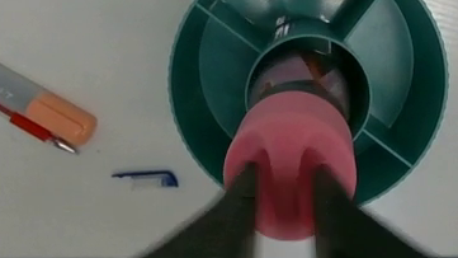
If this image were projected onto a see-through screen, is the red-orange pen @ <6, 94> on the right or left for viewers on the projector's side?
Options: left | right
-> left
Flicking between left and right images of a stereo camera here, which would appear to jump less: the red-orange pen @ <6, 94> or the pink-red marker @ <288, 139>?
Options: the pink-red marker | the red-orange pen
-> the red-orange pen
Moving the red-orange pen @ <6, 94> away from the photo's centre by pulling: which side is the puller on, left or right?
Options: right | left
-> left
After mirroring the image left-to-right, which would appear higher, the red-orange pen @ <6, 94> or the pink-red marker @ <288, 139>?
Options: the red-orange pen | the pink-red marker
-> the red-orange pen
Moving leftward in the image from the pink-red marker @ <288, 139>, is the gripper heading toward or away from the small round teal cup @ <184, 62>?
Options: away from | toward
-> toward
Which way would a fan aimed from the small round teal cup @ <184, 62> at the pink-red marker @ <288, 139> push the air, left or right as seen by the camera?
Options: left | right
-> right
